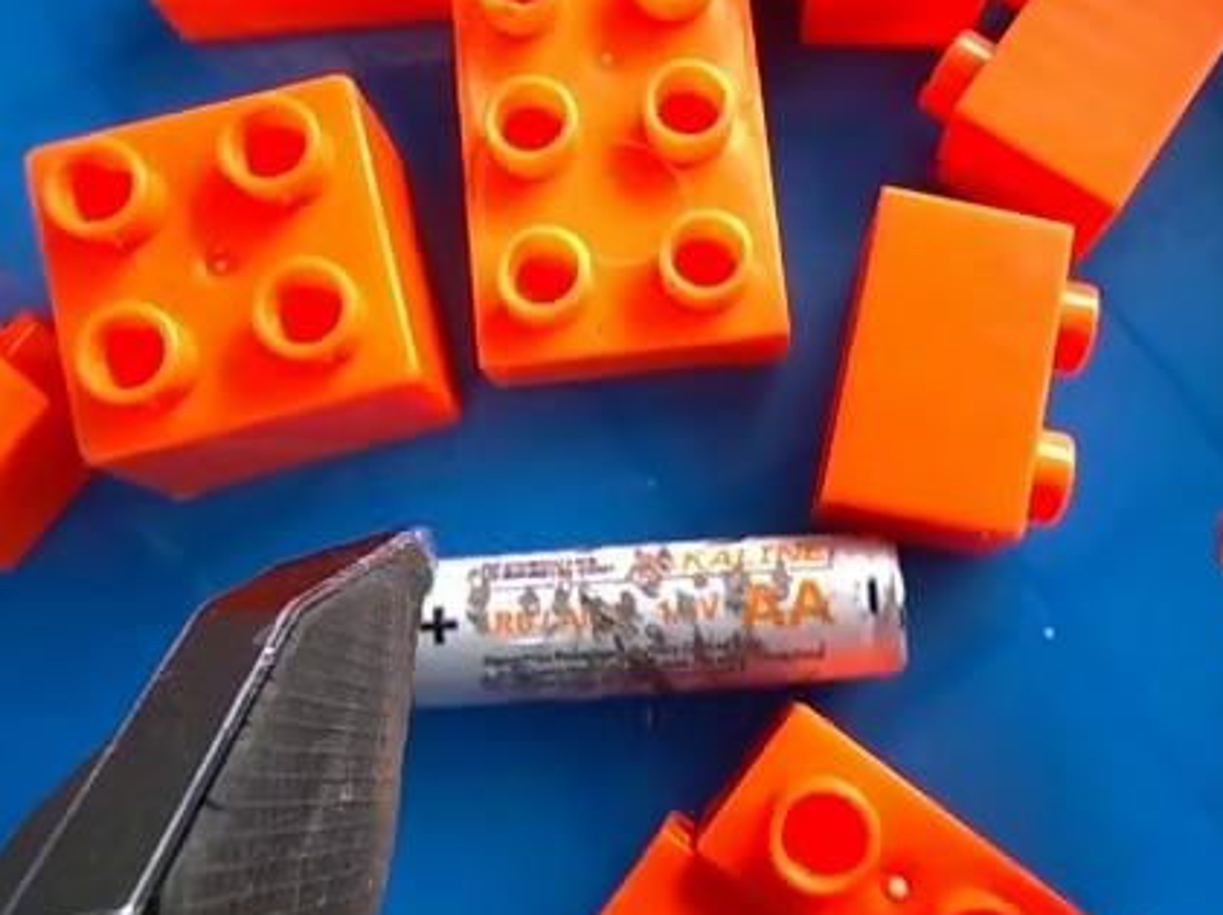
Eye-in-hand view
Prompt: With x counting up from the image's left edge, would assigning the four-stud brick at (236, 283)'s x to the small brick at (960, 370) by mistake give an x that is too small or too large?
Response: too small

Prompt: Sweeping a sheet leftward across the whole view, which ends up covered last: the four-stud brick at (236, 283) or the small brick at (960, 370)?
Response: the four-stud brick

